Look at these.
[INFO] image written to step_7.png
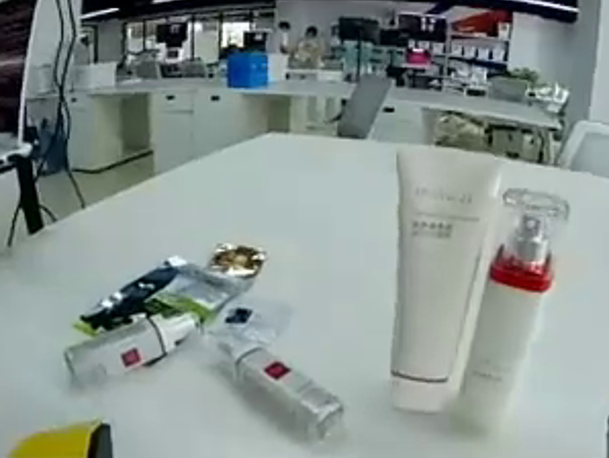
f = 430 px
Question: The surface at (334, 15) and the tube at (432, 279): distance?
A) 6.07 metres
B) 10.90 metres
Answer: A

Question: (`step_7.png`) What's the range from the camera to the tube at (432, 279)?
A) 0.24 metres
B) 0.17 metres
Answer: A

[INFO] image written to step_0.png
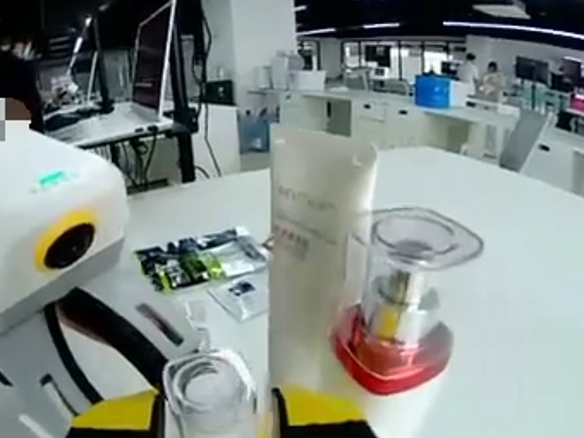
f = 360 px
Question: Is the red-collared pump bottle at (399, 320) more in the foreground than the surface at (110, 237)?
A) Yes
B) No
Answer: A

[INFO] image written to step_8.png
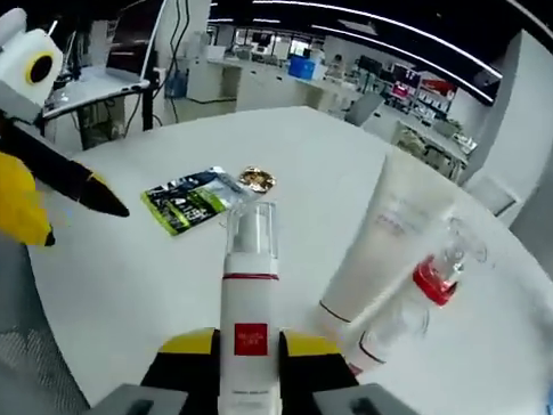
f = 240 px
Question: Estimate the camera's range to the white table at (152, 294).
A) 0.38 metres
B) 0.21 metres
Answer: B

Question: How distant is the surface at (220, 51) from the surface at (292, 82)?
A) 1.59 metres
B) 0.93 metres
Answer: A

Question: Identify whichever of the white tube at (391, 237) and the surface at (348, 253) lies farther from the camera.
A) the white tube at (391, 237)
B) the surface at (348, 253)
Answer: B

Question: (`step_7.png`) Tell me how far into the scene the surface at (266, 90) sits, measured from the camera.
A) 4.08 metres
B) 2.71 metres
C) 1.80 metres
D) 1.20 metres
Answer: B

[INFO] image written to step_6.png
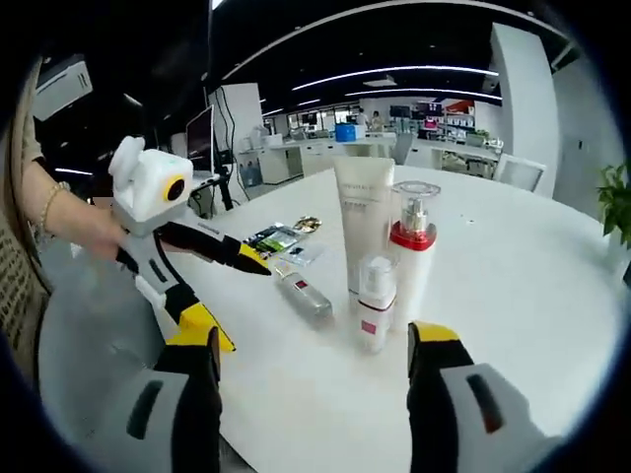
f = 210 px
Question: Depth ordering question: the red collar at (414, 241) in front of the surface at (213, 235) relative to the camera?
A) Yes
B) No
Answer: A

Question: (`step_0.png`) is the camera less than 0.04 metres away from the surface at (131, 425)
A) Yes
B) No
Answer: B

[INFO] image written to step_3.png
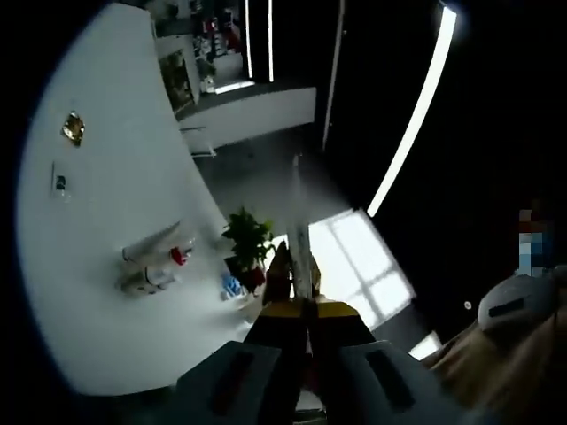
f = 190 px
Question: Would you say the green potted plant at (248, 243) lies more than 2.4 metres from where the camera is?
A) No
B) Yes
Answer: A

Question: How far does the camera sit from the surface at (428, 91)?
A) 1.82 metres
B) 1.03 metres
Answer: B

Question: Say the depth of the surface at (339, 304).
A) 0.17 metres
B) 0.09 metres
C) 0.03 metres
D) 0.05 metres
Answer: B

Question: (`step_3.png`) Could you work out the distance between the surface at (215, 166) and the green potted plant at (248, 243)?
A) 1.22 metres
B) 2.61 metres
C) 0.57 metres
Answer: B

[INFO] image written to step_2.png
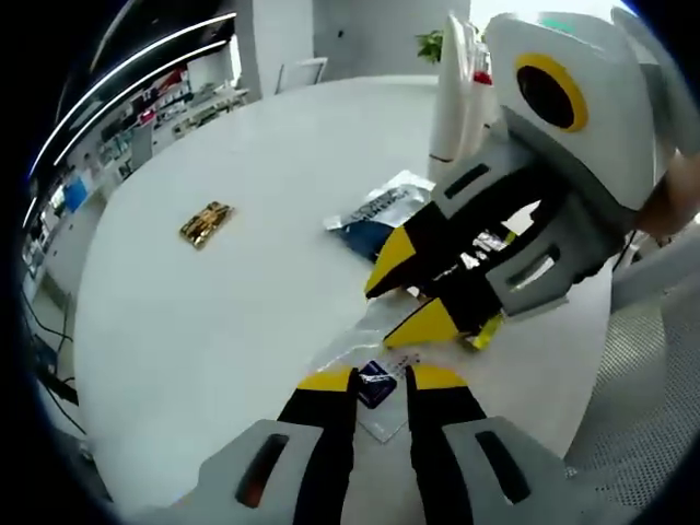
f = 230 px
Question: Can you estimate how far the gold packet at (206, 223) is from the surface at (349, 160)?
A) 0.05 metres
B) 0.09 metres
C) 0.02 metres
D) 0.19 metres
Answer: D

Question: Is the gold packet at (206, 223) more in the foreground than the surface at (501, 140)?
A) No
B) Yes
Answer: A

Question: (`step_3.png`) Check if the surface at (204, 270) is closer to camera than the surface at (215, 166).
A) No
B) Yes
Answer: B

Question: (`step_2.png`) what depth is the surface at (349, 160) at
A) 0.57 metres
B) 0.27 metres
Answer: B

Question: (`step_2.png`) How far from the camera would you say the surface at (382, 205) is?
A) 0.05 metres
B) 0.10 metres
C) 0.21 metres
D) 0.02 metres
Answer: C

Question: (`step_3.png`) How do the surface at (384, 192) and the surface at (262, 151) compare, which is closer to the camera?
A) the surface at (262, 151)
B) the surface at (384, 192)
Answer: B

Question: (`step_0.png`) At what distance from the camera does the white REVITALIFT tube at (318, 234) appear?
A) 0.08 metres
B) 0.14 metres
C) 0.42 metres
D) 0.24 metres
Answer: B

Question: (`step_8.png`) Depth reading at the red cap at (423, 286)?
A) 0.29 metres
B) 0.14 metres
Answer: B

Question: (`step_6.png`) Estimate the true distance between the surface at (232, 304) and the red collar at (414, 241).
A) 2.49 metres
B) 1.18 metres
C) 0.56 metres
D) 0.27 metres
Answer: D

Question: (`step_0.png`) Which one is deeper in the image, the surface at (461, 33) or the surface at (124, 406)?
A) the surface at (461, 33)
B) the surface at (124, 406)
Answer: A

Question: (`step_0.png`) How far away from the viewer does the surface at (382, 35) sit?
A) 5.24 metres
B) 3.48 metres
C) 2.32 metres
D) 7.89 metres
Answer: A

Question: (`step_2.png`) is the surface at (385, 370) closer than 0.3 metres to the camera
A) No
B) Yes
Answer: B

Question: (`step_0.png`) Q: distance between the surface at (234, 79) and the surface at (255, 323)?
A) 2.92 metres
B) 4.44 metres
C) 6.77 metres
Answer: B

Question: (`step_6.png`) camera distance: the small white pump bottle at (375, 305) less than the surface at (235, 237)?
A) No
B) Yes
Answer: B

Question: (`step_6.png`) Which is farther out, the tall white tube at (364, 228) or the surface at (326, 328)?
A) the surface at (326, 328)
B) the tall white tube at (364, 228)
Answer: A

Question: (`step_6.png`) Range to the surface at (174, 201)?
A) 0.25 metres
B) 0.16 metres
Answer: B

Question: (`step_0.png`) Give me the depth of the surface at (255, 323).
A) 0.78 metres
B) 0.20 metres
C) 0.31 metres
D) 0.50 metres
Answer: C

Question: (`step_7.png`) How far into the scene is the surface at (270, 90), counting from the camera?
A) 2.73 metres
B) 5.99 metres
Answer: A

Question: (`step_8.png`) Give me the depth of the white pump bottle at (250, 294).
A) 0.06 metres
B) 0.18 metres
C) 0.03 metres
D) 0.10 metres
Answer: D

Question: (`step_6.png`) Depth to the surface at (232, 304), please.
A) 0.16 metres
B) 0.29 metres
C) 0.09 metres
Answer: B

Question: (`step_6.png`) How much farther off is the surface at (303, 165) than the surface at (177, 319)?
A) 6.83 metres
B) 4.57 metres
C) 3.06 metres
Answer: C

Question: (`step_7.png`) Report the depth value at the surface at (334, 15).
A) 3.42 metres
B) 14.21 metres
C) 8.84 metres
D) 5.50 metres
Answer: D

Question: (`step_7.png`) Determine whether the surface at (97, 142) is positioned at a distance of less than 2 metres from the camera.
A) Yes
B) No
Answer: B

